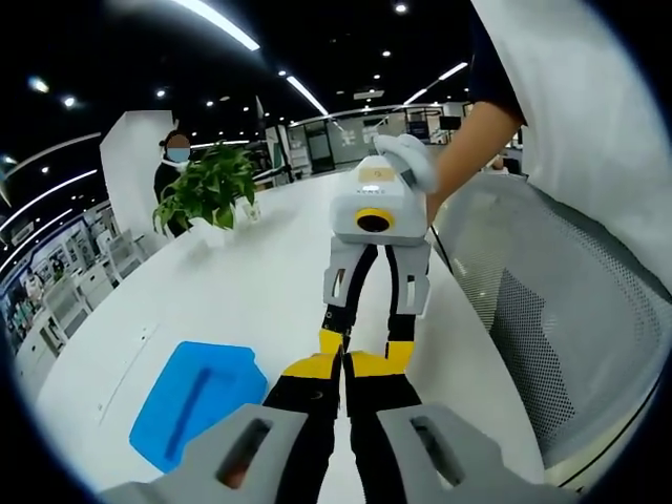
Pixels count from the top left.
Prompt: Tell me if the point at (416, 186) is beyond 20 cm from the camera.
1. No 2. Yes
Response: 1.

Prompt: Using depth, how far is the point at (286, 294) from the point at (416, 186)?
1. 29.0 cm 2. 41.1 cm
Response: 1.

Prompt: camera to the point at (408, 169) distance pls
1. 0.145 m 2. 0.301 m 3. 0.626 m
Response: 1.

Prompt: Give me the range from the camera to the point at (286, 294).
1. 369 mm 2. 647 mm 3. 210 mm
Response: 1.

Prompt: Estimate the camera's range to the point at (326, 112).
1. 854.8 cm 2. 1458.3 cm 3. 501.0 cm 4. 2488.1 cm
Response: 3.

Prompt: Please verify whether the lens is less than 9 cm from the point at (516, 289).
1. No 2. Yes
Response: 1.

